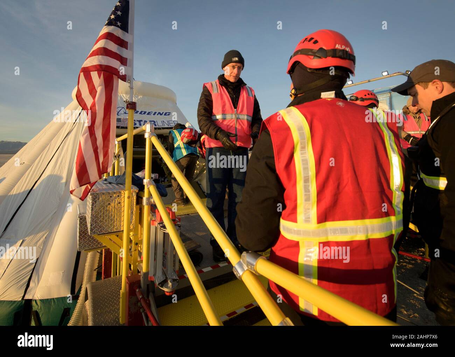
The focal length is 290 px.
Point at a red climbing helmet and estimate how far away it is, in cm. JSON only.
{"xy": [324, 51], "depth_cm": 105.4}
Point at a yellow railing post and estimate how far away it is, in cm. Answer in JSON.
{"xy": [127, 217], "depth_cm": 189.5}
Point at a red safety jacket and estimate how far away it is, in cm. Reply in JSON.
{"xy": [337, 202], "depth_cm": 91.6}
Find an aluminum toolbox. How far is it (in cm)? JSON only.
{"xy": [108, 207], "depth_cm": 199.7}
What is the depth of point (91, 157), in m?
2.005
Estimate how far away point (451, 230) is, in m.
1.180
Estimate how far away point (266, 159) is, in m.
0.956
